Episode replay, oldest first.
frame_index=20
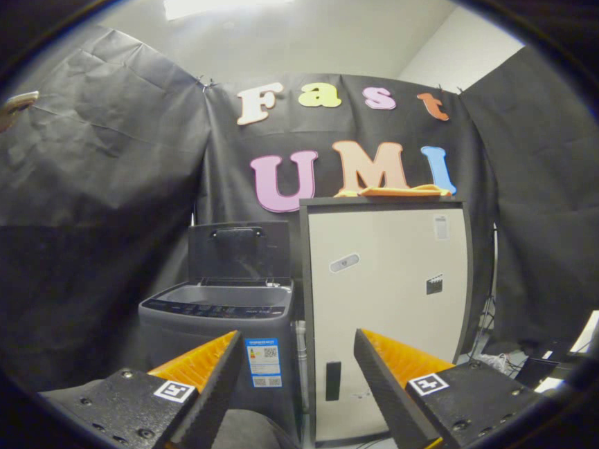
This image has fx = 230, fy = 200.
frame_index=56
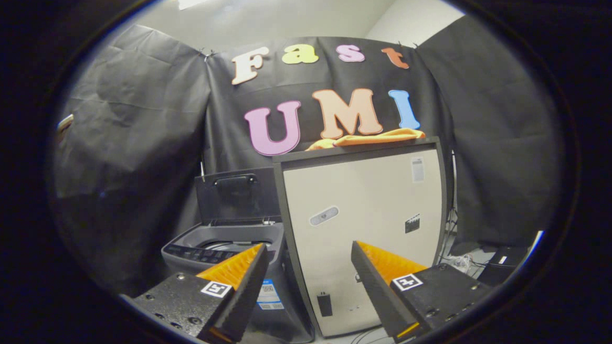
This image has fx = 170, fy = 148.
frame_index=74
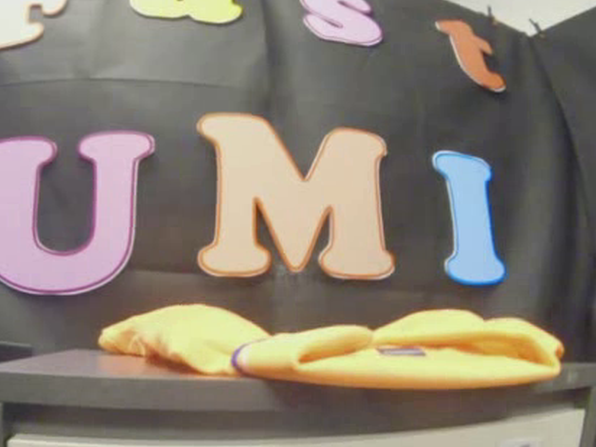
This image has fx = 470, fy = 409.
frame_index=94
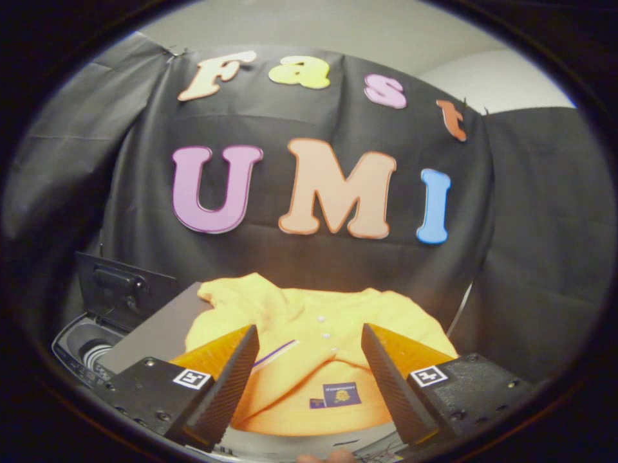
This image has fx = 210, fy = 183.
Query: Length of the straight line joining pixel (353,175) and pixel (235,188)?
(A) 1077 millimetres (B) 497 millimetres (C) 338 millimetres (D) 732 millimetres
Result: (C)
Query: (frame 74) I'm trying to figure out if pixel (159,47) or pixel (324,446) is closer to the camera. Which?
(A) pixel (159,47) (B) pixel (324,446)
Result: (B)
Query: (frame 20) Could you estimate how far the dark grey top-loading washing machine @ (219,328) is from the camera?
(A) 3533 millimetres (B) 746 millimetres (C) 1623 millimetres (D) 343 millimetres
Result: (D)
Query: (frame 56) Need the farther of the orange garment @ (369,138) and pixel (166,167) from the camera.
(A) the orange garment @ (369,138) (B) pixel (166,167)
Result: (B)
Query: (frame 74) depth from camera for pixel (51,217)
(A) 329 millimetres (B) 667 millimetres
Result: (B)
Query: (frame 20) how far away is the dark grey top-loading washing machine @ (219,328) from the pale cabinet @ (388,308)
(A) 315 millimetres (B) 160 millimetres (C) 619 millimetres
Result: (A)
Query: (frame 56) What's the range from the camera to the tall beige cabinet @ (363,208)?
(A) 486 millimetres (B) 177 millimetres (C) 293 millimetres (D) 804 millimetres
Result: (C)
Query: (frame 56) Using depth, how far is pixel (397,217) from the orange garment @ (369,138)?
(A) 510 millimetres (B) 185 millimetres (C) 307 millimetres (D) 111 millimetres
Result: (B)
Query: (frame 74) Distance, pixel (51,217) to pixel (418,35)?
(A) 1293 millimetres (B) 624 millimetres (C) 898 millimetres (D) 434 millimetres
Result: (C)
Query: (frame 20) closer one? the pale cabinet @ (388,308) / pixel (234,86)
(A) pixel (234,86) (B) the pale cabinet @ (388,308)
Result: (B)
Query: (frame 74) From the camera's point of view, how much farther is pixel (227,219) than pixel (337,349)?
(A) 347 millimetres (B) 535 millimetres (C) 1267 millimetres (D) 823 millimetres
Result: (B)
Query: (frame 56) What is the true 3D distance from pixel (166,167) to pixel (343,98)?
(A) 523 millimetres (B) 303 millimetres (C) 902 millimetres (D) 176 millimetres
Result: (C)
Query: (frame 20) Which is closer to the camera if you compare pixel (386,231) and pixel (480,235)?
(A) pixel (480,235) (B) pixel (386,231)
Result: (B)
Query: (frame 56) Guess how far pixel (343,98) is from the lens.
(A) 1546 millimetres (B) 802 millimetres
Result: (B)
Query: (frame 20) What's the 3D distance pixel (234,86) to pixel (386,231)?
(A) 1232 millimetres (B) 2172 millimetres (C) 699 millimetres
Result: (A)
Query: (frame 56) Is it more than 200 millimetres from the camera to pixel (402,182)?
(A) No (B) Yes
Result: (B)
